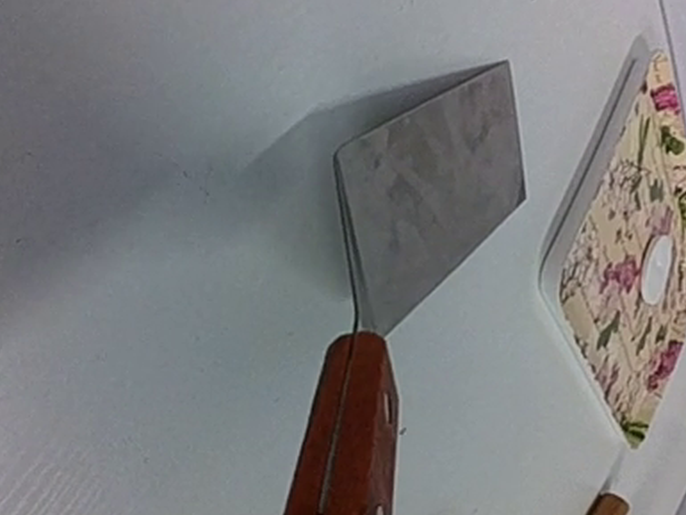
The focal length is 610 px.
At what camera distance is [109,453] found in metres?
0.17

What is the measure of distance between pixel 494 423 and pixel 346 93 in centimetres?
20.7

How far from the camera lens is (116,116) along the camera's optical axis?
0.16m

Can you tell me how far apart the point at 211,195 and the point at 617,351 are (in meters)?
0.36

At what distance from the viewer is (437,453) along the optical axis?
0.29m

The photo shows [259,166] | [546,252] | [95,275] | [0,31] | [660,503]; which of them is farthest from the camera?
[660,503]

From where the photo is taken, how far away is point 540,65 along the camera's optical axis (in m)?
0.29

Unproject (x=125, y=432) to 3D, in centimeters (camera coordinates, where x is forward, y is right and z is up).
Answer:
(17.5, -6.7, -5.4)

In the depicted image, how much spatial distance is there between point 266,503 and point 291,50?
165 millimetres

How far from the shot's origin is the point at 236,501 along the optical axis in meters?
0.21

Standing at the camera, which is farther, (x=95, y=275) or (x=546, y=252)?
(x=546, y=252)

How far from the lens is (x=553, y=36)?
0.29 metres

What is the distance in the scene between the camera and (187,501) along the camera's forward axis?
194mm

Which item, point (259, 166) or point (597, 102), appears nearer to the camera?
point (259, 166)

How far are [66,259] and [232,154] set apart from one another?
2.36 inches

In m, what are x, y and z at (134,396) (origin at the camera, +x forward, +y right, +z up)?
(0.175, -0.064, -0.042)

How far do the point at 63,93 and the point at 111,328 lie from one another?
2.66 inches

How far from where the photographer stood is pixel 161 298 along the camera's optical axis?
0.18 meters

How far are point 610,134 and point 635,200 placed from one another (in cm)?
7.0

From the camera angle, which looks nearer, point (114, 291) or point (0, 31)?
point (0, 31)

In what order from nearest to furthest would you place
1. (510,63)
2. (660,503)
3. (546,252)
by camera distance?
(510,63), (546,252), (660,503)

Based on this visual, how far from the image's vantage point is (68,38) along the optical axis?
0.465 ft

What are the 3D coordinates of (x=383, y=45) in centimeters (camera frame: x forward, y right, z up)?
(21.6, 1.5, 7.9)
